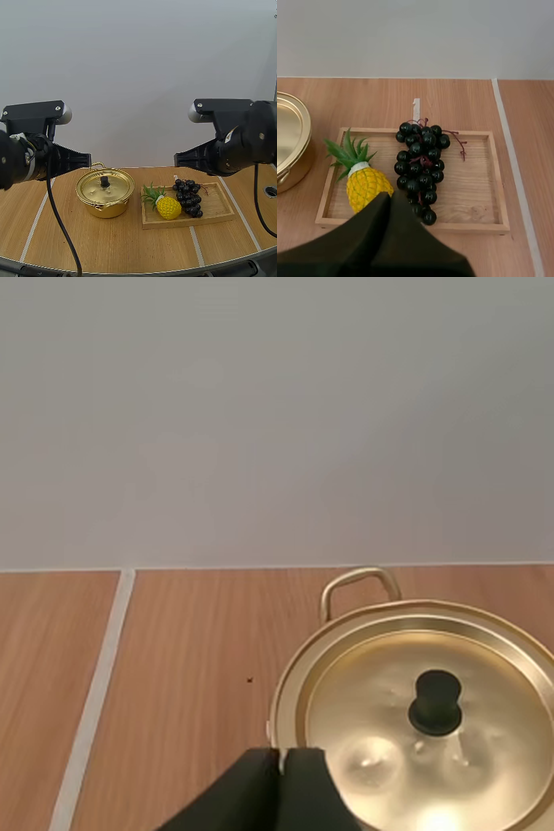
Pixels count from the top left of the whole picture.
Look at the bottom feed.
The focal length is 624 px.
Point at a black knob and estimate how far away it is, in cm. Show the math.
Position in the image: (434, 702)
Edges: (430, 737), (445, 672)
Apparent size = sqrt((445 - 430)**2 + (737 - 672)**2) = 67 px
True size ~ 3.4 cm
Distance = focal length * true size / apparent size = 624 * 3.4 / 67 = 31.7 cm
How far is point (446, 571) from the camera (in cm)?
51.5
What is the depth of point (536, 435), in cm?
43.4
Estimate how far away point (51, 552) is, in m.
0.491
